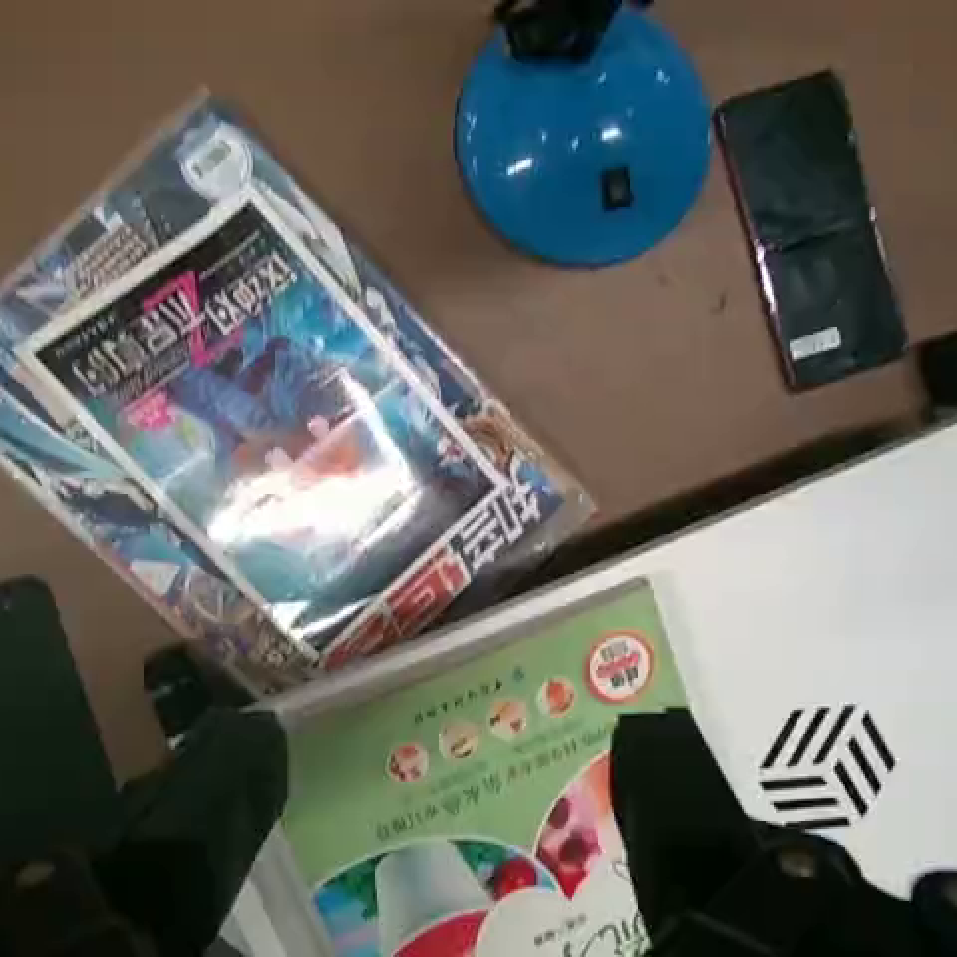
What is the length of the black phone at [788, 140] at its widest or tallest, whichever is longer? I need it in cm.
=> 16.6 centimetres
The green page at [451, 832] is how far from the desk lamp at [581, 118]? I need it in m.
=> 0.361 metres
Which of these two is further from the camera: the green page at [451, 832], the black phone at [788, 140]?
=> The black phone
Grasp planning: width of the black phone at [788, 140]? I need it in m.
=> 0.074 metres
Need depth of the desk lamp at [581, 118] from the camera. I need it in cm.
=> 41.6 centimetres
